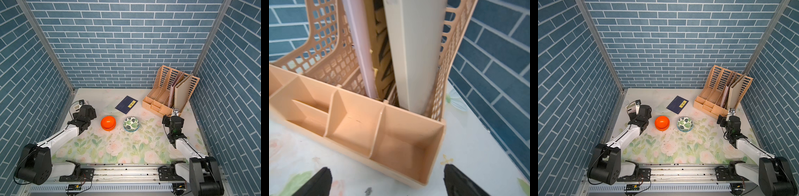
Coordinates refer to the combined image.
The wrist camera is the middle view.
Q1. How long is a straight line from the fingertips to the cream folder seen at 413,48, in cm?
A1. About 11.7 centimeters

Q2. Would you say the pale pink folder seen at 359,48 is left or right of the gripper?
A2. Left

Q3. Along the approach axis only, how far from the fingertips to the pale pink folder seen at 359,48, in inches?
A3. About 3.1 inches

